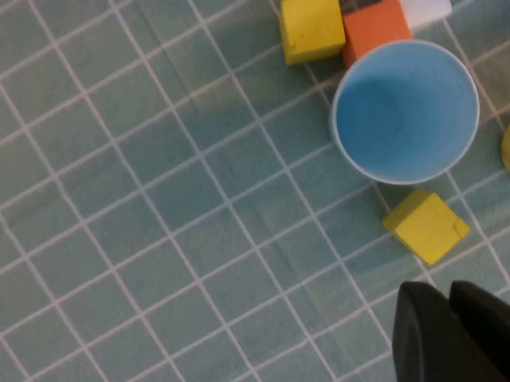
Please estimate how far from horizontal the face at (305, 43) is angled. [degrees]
4 degrees

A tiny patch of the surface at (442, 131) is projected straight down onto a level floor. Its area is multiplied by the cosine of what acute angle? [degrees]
79 degrees

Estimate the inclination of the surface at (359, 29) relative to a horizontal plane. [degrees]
2 degrees

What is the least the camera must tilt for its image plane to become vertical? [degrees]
87 degrees

